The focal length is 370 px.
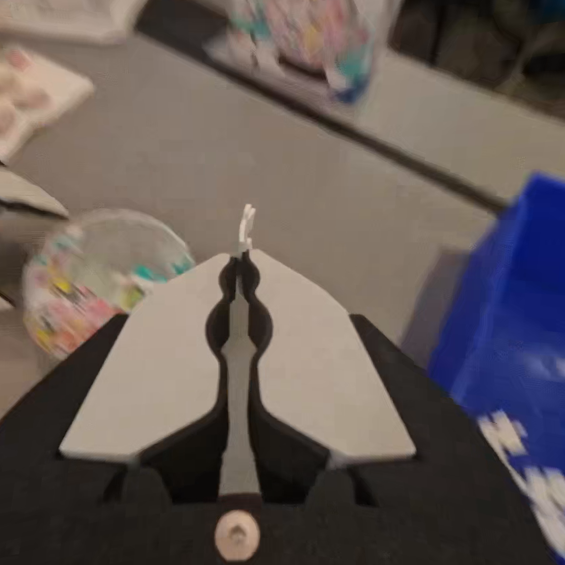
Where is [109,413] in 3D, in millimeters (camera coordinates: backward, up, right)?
(-66, -25, -33)

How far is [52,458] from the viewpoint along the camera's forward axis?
0.058m

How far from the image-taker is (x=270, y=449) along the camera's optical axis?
0.072 meters

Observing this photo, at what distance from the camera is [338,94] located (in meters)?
0.481

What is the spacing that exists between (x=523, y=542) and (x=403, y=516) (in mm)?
16

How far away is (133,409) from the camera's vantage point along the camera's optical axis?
0.221 ft

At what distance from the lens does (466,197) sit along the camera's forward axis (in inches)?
17.04

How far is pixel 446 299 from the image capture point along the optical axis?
37.7cm

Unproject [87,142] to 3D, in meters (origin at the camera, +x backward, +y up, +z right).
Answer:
(-0.421, 0.171, -0.241)

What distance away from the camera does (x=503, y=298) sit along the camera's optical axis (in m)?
0.380

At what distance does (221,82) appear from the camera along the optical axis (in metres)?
0.485

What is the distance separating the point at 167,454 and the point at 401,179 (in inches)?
16.91

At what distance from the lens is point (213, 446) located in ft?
0.235

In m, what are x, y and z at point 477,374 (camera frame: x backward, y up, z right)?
(-0.344, -0.081, 0.167)
